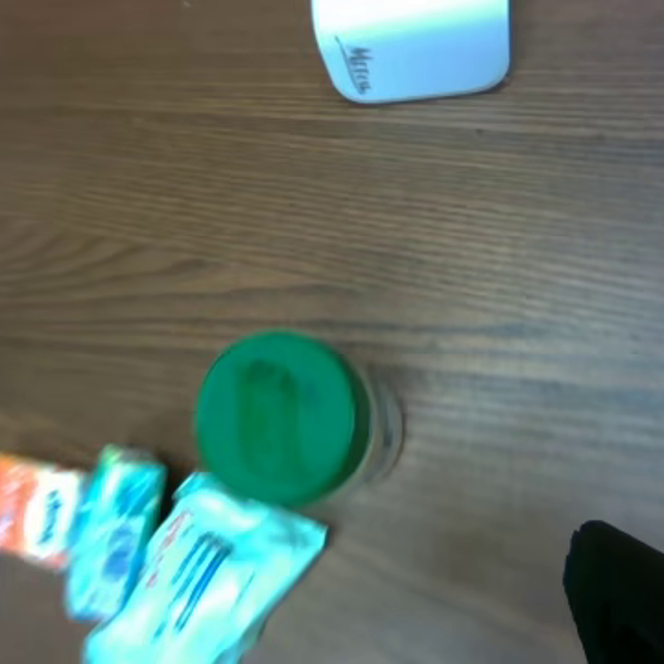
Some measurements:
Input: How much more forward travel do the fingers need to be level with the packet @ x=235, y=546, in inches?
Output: 5.5
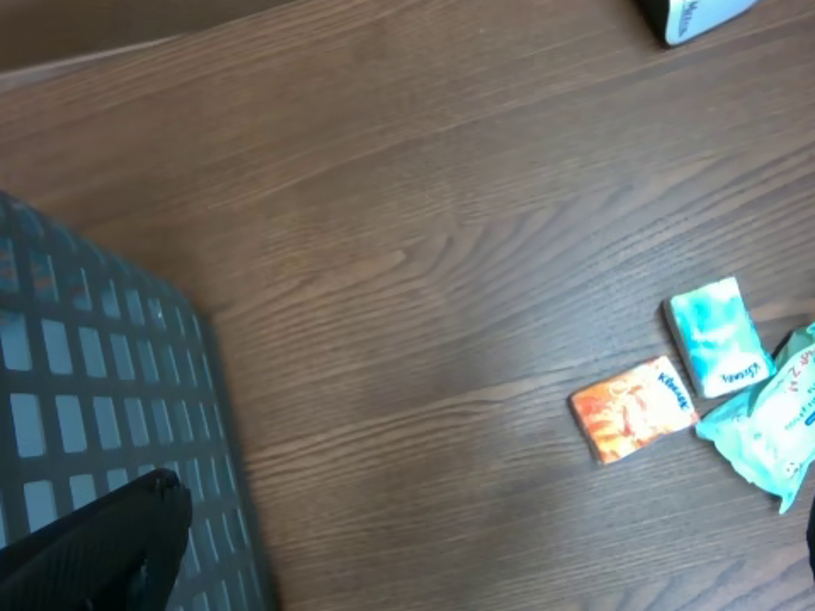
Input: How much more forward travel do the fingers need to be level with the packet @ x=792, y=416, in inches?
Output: 8.9
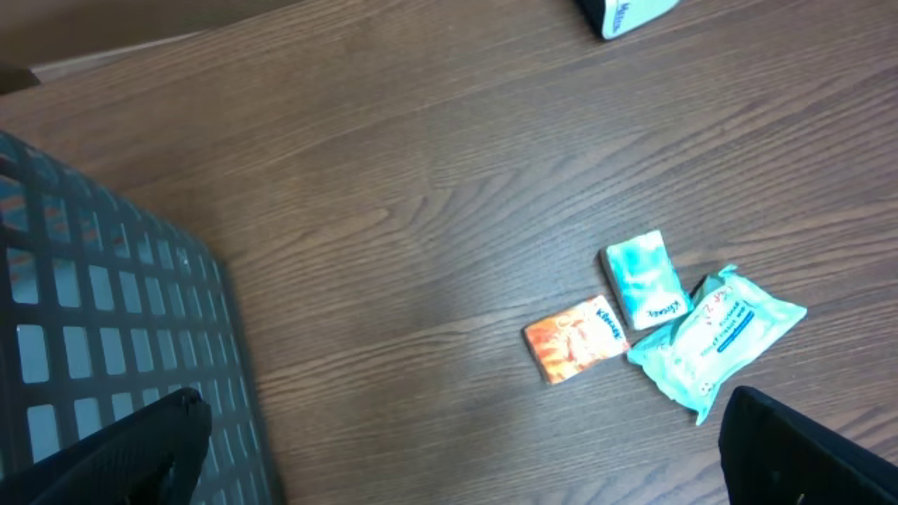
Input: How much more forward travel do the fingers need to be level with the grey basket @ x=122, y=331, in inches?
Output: 5.4
